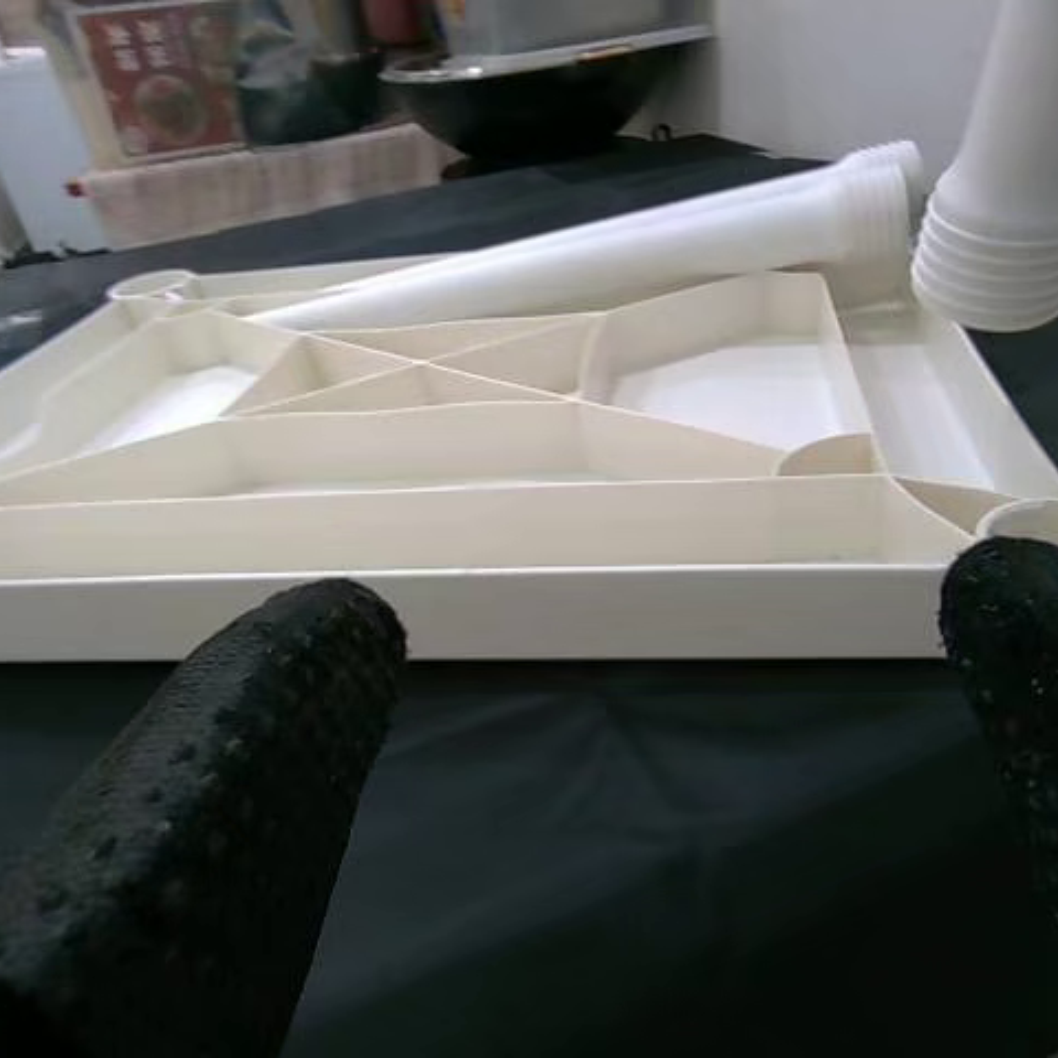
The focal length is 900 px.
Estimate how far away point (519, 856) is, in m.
0.201
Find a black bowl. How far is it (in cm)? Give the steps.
Position in the image: (452, 111)
Opposite edges: (410, 115), (644, 102)
Size in pixels = √((644 - 410)² + (115 - 102)²) = 234 px
Actual size ≈ 24.5 cm
Depth = focal length × actual size / size in pixels = 900 × 24.5 / 234 = 94.2 cm
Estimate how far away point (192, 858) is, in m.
0.060
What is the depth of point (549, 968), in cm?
18.6
